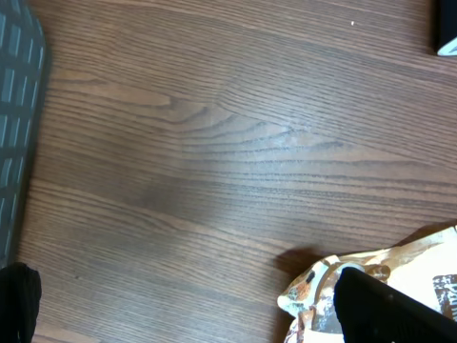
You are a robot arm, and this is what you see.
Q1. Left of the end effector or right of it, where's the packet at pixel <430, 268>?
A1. right

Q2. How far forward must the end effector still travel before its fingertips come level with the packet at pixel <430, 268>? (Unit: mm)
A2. 168

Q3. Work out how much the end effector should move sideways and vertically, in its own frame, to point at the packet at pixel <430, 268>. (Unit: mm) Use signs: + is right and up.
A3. 253, -153

